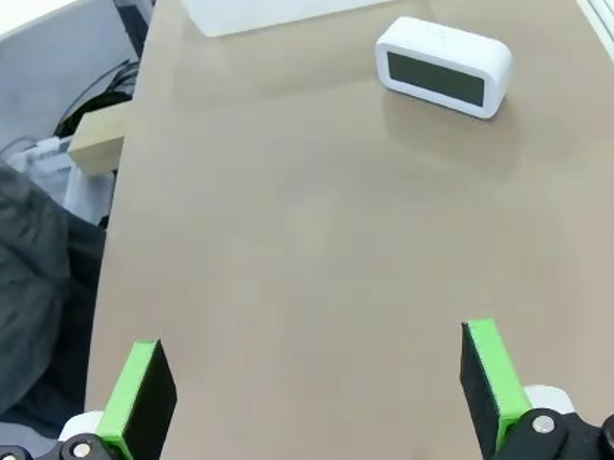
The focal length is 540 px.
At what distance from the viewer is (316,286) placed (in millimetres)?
485

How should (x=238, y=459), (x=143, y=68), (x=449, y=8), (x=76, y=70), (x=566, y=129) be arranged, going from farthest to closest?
(x=76, y=70) > (x=143, y=68) > (x=449, y=8) > (x=566, y=129) > (x=238, y=459)

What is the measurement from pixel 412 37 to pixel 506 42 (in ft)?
0.486

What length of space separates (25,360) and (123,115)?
125.4 centimetres

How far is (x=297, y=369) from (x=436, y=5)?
1.574ft

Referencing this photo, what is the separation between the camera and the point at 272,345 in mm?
467

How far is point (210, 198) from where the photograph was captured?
1.844 ft

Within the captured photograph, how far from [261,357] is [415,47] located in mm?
330

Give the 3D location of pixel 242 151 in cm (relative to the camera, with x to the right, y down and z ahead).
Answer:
(-7.1, -8.7, 58.4)

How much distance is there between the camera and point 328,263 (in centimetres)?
49.3

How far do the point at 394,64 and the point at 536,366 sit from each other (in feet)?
1.085

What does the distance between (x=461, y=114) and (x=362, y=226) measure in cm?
16.6

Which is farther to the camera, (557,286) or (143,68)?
(143,68)

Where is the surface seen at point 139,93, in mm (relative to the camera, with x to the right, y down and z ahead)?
(-224, -180, 677)

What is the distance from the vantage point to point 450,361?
423 mm

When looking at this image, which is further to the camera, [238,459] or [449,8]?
[449,8]

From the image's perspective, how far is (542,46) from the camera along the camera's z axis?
563 mm

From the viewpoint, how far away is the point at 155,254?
1.784ft

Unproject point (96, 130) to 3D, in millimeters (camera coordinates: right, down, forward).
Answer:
(-697, -323, 1664)

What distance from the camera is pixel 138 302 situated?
51.9 cm

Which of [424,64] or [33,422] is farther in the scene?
[33,422]

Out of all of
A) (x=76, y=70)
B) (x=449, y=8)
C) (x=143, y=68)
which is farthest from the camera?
(x=76, y=70)

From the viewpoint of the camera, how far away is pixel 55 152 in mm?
1842
